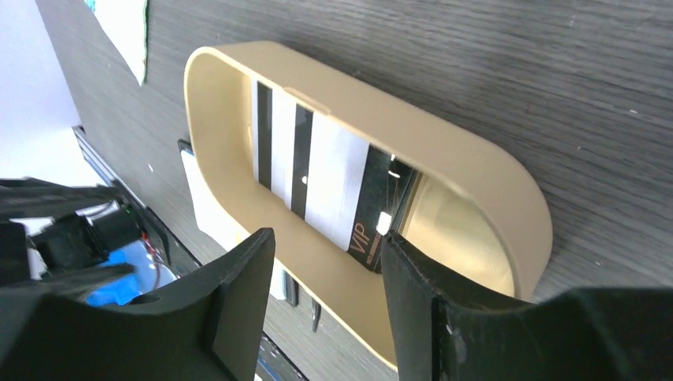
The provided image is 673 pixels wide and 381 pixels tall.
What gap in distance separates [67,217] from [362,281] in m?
0.51

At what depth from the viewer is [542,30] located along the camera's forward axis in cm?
10.2

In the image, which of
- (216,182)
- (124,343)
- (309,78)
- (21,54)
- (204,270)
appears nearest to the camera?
(124,343)

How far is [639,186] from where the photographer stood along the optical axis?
101mm

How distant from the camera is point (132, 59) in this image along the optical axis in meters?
0.33

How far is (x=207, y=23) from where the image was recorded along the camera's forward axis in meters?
0.22

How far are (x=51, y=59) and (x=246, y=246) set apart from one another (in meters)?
0.77

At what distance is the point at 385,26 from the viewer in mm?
138

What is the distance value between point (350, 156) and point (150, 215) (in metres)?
0.48

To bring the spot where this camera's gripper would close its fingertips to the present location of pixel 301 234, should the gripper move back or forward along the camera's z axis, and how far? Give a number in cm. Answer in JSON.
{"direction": "forward", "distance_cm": 5.3}

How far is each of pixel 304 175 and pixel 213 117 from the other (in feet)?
0.22

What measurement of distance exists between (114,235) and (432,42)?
1.872ft

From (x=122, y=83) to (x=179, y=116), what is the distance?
13.9cm

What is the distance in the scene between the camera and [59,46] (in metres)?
0.53

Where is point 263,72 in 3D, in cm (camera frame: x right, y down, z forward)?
(-2.8, -4.9, 13.7)

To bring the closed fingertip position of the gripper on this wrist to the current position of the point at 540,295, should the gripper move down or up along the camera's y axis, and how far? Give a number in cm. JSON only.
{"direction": "down", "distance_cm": 2.2}

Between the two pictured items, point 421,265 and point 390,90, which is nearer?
point 421,265

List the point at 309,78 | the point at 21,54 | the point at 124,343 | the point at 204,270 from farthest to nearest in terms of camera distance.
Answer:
the point at 21,54
the point at 309,78
the point at 204,270
the point at 124,343

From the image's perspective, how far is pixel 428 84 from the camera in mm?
134

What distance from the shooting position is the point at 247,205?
0.22 meters

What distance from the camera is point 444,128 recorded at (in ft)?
0.40

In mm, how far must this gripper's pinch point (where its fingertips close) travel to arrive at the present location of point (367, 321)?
50

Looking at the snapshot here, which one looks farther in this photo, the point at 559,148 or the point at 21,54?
the point at 21,54

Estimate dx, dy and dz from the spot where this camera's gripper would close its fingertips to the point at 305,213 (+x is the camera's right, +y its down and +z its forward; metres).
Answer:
(-0.013, -0.007, 0.054)

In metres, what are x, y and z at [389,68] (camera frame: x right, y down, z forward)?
(0.024, -0.053, 0.144)

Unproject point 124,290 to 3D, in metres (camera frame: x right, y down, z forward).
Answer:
(-0.482, 0.223, 0.791)

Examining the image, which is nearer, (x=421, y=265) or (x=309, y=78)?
(x=421, y=265)
